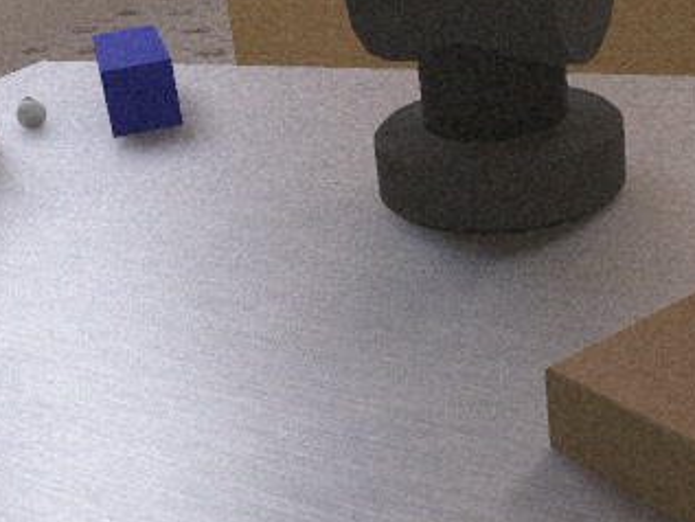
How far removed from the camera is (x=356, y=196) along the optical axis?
1.755 feet

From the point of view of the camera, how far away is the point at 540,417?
0.351 metres

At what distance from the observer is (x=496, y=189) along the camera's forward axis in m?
0.463

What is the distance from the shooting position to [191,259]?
490 millimetres

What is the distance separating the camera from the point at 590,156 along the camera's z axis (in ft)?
1.538

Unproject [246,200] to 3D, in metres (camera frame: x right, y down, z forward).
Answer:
(-0.050, -0.030, 0.547)

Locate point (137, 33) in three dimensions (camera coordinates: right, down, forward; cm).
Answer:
(-14.3, -15.4, 74.0)

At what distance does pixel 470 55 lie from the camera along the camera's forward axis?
0.465 metres

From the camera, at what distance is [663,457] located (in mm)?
297

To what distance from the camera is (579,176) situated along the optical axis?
0.468 m

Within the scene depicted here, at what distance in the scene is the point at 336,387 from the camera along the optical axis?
1.247 ft
